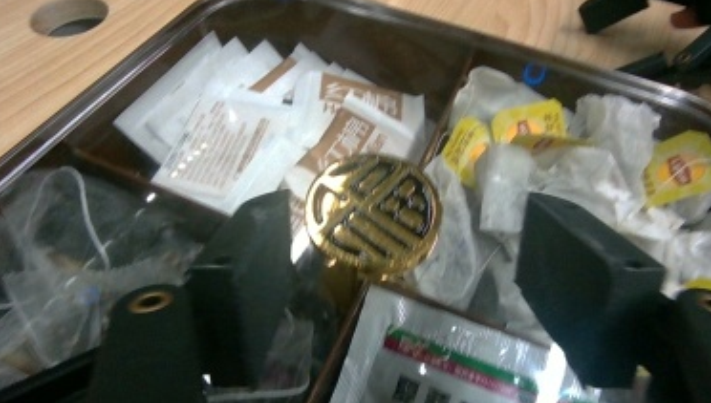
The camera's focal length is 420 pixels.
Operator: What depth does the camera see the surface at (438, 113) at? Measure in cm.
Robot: approximately 22.7 cm
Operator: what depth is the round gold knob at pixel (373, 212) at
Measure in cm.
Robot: approximately 9.8 cm
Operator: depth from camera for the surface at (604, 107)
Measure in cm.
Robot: approximately 16.7 cm
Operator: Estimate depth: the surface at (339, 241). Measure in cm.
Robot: approximately 9.5 cm
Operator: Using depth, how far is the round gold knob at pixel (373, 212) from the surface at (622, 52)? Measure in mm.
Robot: approximately 281 mm
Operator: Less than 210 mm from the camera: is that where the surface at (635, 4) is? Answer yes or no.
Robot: no
